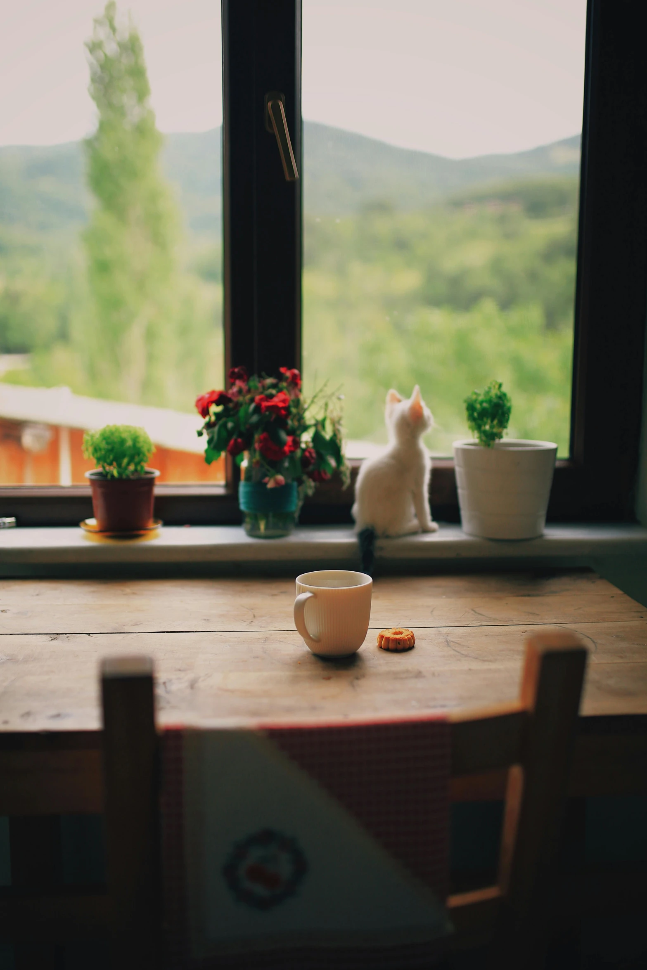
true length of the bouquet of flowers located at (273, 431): 0.8 feet
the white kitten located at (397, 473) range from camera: 4.9 feet
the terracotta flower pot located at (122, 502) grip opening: 0.3 feet
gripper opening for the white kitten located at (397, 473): 0.3 feet
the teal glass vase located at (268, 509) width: 0.3 feet
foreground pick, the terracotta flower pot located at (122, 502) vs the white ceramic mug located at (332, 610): The white ceramic mug
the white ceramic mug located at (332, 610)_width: 0.3 feet
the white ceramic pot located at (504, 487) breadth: 0.5 feet
